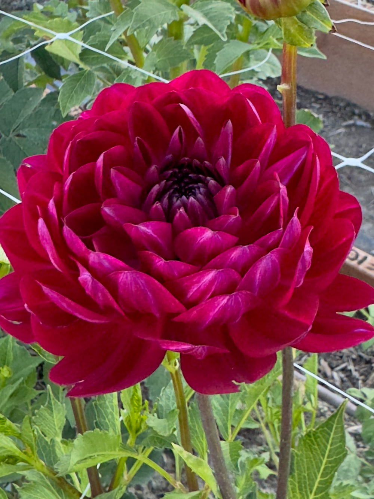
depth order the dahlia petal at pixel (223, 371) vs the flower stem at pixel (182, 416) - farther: the flower stem
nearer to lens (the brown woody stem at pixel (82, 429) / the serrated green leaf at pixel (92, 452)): the serrated green leaf
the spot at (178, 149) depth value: 40 centimeters
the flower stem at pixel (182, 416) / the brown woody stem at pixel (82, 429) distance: 7 centimeters
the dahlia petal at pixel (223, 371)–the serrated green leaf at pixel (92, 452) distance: 12 centimeters
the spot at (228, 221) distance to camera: 37 centimeters
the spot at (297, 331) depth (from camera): 36 centimeters
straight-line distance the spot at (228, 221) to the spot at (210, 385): 7 centimeters
